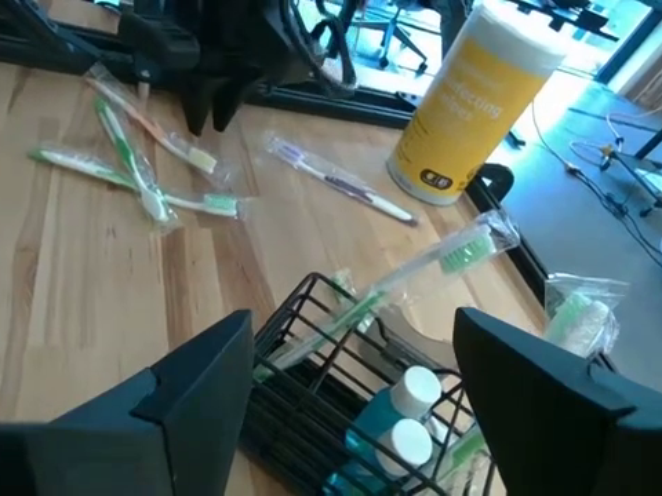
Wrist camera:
Looking from the camera, where would a wedge on the toothbrush at (x=290, y=153) stop it from drifting sideways into the blue bottle at (x=403, y=400), left or right?
right
If the toothbrush at (x=290, y=153) and the blue bottle at (x=403, y=400) were lined up directly in front of the lens without changing how far each is from it, which would stay fully visible, the blue bottle at (x=403, y=400) or the toothbrush at (x=290, y=153)?
the blue bottle
After swapping the positions of the toothbrush at (x=290, y=153) and the blue bottle at (x=403, y=400) in an editor, which side of the toothbrush at (x=290, y=153) is the blue bottle at (x=403, y=400) on, right or left?
left
If you ran a tape measure from the lens to each object, which of the toothbrush at (x=290, y=153) or the blue bottle at (x=403, y=400) would give the larger reading?
the toothbrush
